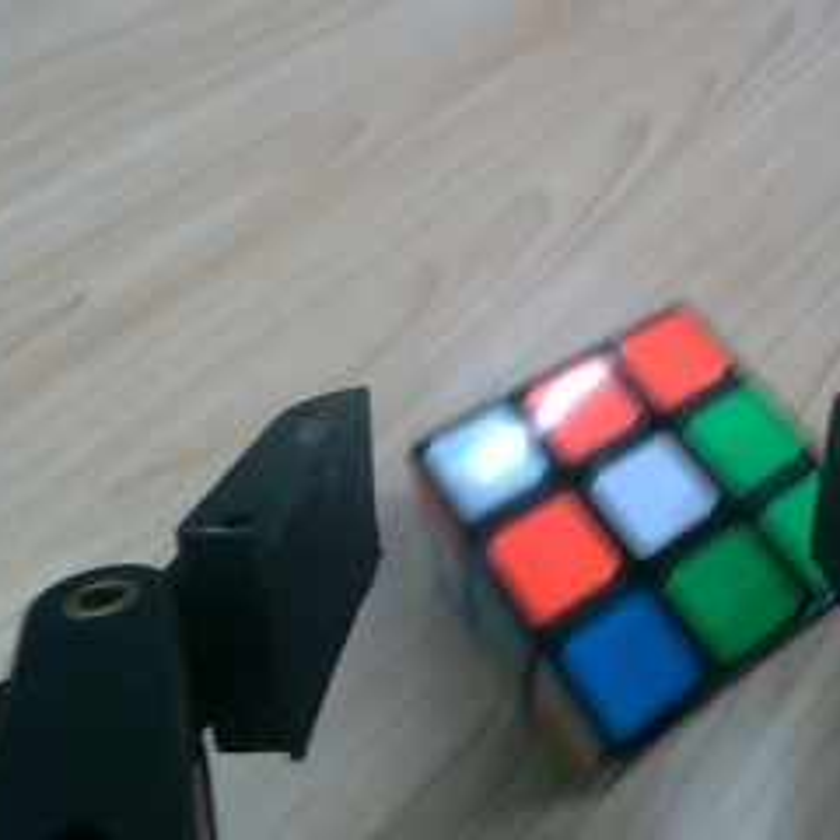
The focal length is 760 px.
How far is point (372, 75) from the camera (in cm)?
25.6
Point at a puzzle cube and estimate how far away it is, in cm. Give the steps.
Location: (617, 484)
Edge pixels: (539, 377), (733, 677)
Apparent size = sqrt((733 - 539)^2 + (677 - 377)^2) = 357 px
True size ≈ 6.1 cm
Distance = focal length * true size / apparent size = 760 * 6.1 / 357 = 13.0 cm
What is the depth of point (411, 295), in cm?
20.7
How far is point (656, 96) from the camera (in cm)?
25.4
